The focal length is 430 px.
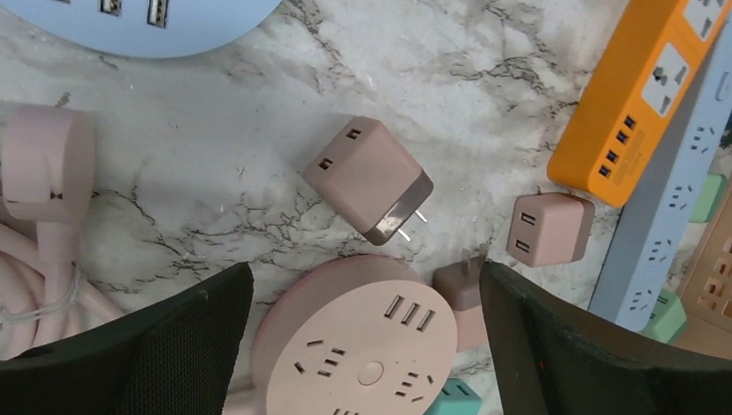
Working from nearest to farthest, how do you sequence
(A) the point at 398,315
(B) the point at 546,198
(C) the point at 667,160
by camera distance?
1. (A) the point at 398,315
2. (B) the point at 546,198
3. (C) the point at 667,160

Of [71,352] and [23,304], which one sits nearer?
[71,352]

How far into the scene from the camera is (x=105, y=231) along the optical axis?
17.2 centimetres

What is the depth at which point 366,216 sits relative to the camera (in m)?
0.190

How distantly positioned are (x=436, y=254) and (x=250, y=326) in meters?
0.109

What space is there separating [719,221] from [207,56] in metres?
0.453

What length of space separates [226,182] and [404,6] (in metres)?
0.111

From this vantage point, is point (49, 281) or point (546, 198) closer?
point (49, 281)

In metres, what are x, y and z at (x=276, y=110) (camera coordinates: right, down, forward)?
(-0.038, -0.041, 0.186)

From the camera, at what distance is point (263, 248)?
20.3cm

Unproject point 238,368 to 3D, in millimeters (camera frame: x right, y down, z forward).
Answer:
(-64, 81, 217)

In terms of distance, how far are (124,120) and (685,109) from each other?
0.327 metres

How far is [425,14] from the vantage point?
0.659 ft

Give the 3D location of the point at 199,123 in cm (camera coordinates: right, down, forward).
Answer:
(-6.6, -3.3, 17.4)

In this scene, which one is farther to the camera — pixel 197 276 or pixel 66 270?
pixel 197 276

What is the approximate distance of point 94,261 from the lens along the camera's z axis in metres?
0.173

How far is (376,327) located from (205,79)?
13.3 cm

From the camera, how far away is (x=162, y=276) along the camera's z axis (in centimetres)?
18.7

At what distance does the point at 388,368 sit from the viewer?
0.222m

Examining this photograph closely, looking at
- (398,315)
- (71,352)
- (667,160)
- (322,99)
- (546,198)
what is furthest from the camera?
(667,160)

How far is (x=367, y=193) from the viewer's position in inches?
7.36

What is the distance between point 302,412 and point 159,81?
0.518 feet

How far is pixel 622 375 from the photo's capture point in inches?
2.37
